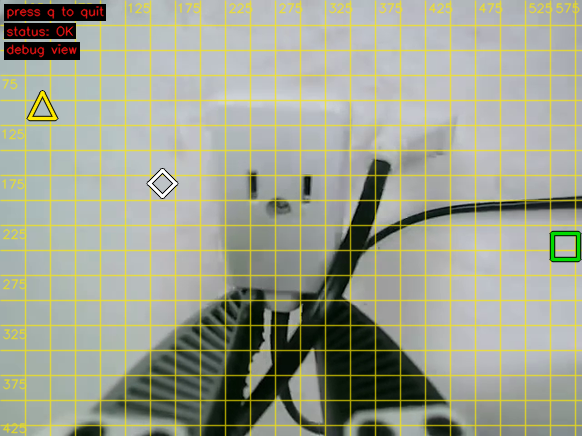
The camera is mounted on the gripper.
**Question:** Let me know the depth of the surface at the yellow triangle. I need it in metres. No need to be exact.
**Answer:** 0.22m

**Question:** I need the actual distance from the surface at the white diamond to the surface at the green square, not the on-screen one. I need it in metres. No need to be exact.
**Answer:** 0.17m

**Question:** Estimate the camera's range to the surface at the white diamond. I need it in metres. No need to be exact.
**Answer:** 0.21m

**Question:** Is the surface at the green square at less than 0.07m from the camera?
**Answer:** No

